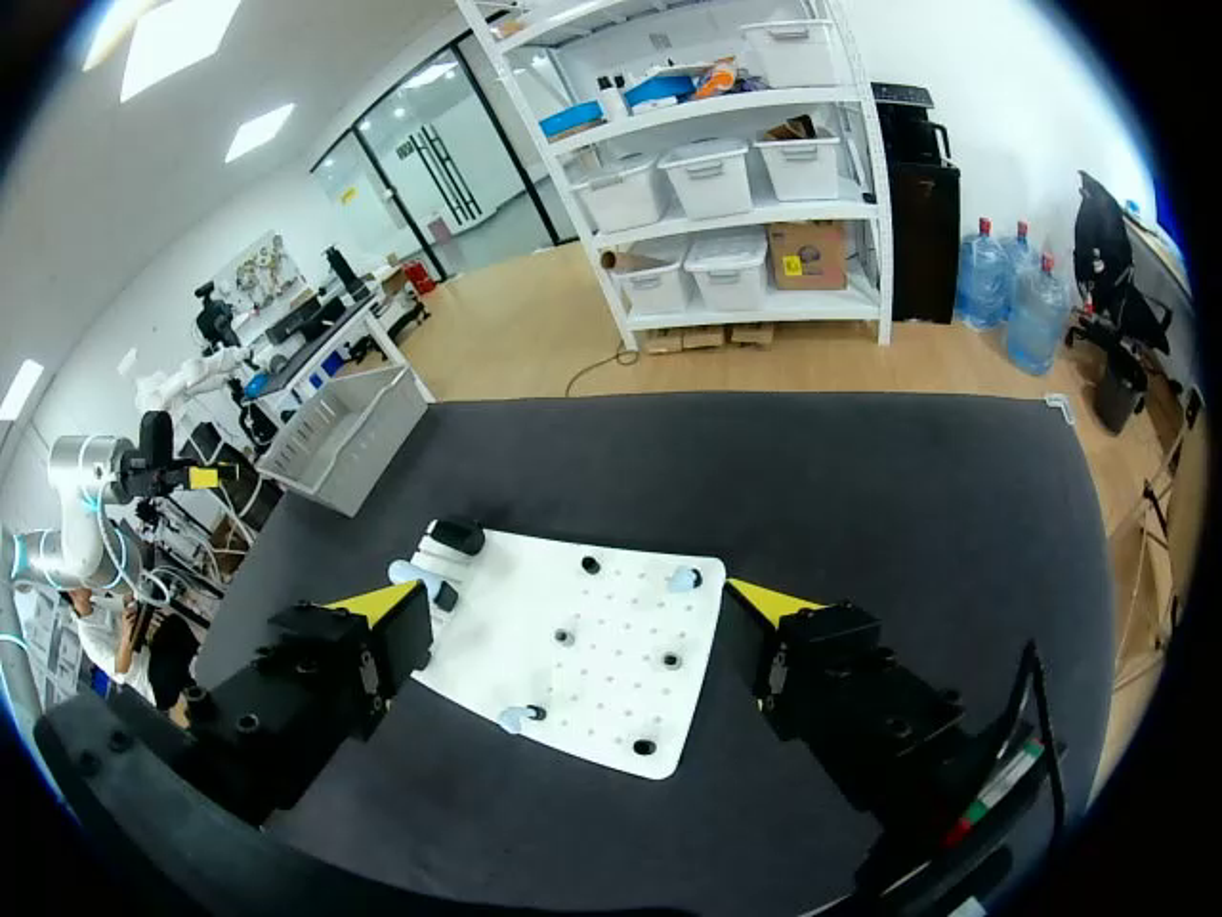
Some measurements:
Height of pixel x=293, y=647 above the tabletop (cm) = 22.7
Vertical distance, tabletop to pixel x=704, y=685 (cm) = 0.0
